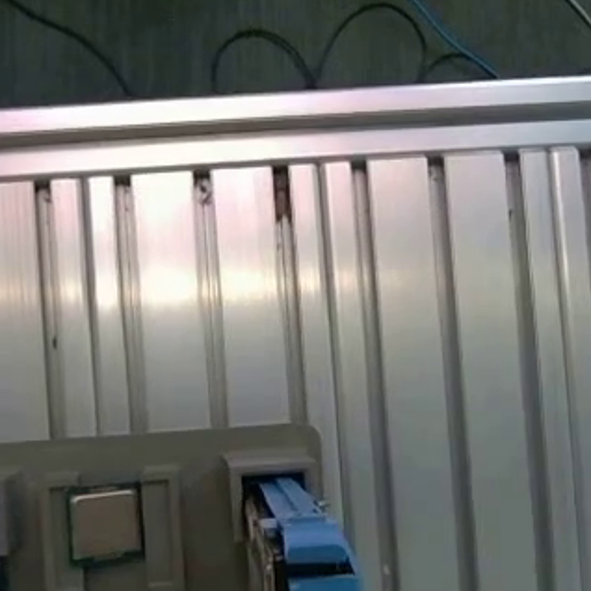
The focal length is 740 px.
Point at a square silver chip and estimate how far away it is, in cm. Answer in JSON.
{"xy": [101, 525], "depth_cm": 34.7}
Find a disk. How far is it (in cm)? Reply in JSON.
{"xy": [307, 584], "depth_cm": 20.8}
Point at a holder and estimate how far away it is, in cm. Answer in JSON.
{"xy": [199, 469], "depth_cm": 35.8}
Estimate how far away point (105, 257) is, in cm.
37.0
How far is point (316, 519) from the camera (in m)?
0.220
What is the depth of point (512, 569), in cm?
37.3
